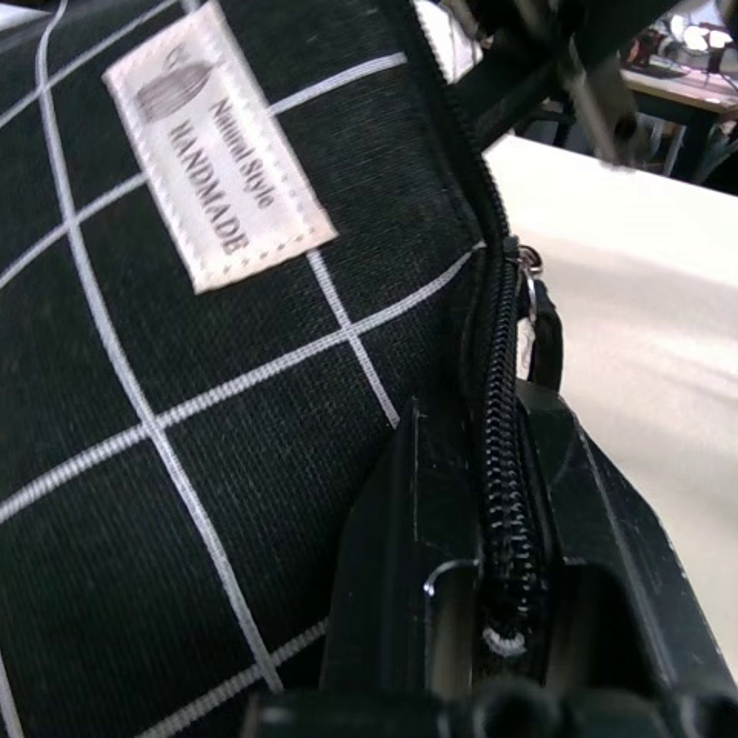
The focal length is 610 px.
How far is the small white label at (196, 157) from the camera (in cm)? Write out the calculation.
Physical span ≈ 2.6 cm
Edge pixels: (150, 182), (274, 118)
Span in pixels = √((274 − 150)² + (182 − 118)²) = 140 px
Distance = focal length × physical span ÷ span in pixels = 610 × 2.6 ÷ 140 = 11.3 cm
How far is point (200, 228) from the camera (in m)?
0.104
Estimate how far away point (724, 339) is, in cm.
33.0
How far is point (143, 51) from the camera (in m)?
0.118
